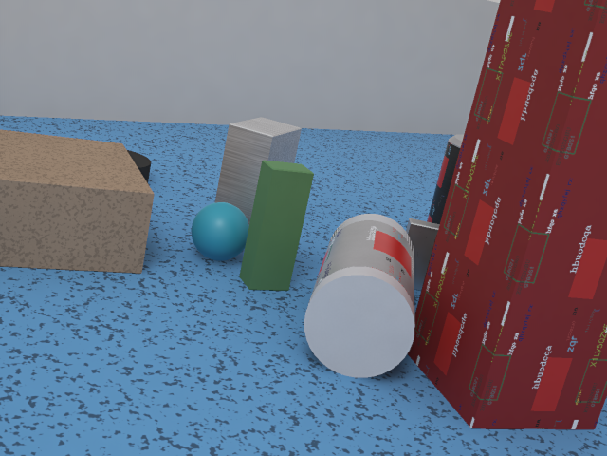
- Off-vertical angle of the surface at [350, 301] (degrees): 0
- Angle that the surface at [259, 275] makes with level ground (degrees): 90
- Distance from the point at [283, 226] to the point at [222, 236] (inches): 2
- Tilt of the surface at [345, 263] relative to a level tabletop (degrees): 30
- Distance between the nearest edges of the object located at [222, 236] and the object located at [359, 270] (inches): 2
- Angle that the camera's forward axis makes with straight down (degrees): 73
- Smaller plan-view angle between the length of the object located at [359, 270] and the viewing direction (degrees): 4
